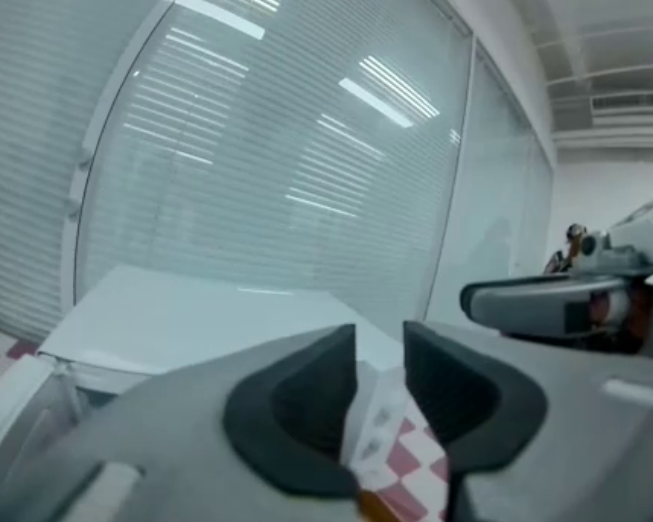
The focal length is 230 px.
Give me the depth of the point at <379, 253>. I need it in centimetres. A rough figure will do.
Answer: about 76 centimetres
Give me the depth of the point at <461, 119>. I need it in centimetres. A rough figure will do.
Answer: about 83 centimetres
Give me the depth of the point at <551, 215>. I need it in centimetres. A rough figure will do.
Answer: about 202 centimetres
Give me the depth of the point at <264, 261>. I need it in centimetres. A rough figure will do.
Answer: about 58 centimetres
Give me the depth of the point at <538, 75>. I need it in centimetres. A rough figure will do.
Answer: about 124 centimetres
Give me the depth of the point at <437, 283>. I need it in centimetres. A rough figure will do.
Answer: about 96 centimetres
